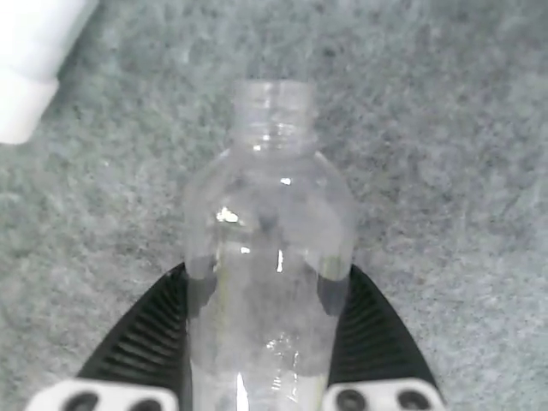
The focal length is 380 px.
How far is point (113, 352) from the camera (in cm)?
8.5
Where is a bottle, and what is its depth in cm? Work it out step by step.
Pixel: (269, 209)
Edges: (185, 245), (353, 245)
Span in the image = 353 − 185 = 168 px
True span ≈ 5.2 cm
Distance = focal length × true span / span in the image = 380 × 5.2 / 168 = 11.8 cm
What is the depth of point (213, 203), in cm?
11.1
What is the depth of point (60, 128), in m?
0.111
